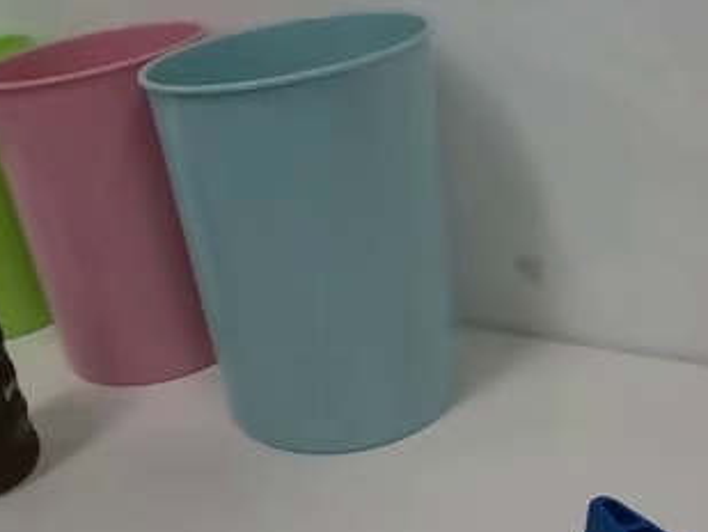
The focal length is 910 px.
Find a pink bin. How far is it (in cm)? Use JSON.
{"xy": [79, 147], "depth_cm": 56.0}
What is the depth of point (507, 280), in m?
0.598
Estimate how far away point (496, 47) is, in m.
0.533
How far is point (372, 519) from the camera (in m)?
0.467
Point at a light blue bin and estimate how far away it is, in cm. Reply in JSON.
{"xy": [308, 193], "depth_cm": 45.4}
